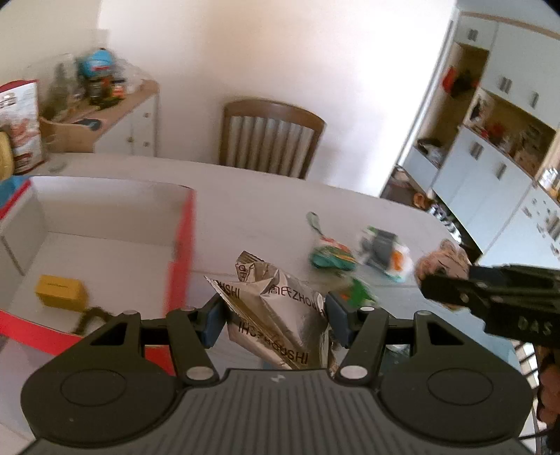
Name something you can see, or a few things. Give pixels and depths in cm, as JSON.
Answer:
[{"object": "wooden chair", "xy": [269, 139], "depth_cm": 112.4}, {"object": "toy", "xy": [385, 253], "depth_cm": 40.4}, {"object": "open red box", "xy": [182, 245], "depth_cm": 26.4}, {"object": "green pouch", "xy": [331, 257], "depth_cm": 38.0}, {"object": "crumpled silver snack bag", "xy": [276, 315], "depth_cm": 12.1}, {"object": "yellow block", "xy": [59, 296], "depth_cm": 22.1}]

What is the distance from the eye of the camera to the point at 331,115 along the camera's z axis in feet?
3.695

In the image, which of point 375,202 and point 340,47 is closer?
point 375,202

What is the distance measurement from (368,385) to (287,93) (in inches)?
46.54

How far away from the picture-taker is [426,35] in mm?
824

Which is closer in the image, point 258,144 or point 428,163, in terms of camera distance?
point 258,144

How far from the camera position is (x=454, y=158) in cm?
201.8

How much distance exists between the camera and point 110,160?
49.9 centimetres

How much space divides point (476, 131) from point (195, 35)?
95.92 inches

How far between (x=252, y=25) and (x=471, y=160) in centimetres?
211.3

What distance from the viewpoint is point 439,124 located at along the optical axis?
8.108ft

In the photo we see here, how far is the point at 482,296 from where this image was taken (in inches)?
4.68

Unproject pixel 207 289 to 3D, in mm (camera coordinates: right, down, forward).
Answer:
(-92, 74, 333)

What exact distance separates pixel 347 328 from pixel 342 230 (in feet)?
1.355

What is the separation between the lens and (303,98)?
1058 mm

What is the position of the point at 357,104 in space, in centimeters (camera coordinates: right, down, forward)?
(37.4, -60.8, 109.0)

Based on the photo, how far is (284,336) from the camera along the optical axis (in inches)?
4.64

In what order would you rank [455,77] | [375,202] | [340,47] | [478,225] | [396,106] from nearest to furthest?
1. [375,202]
2. [340,47]
3. [396,106]
4. [478,225]
5. [455,77]
